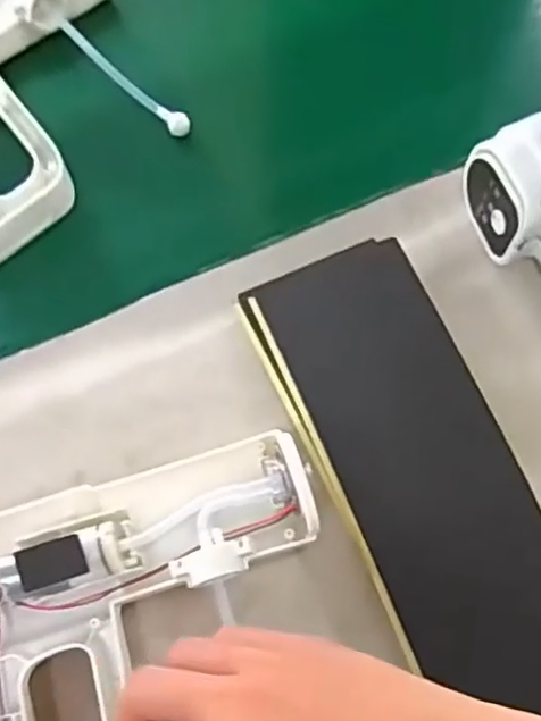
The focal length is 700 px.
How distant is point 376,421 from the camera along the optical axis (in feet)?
1.257

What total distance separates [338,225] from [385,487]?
0.168 m

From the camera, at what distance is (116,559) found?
0.340 m

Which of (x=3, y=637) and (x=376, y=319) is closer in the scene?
(x=3, y=637)

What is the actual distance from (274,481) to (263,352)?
0.090 m

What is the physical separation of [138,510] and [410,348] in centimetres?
17.5

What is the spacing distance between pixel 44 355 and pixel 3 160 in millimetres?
169

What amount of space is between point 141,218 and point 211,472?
223mm

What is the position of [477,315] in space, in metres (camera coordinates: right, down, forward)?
(0.126, -0.025, 0.426)

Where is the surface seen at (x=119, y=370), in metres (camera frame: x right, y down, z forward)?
(-0.087, 0.009, 0.420)

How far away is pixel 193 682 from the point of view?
0.227 metres

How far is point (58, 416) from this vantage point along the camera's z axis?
0.405 m

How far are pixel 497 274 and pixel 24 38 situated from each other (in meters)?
0.355

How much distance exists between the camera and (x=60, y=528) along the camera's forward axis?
1.167 feet

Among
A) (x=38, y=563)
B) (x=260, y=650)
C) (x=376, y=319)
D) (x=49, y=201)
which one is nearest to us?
(x=260, y=650)

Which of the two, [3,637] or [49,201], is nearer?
[3,637]

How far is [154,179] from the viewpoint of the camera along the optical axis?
0.524 m

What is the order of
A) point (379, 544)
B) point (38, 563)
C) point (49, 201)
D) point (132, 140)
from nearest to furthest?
point (38, 563)
point (379, 544)
point (49, 201)
point (132, 140)

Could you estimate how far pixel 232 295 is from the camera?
17.00 inches

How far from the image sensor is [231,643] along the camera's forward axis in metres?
0.257

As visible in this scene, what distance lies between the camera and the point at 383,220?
0.445 metres

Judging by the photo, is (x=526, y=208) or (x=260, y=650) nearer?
(x=260, y=650)

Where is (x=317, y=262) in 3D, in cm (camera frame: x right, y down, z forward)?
(3.0, -5.5, 43.4)
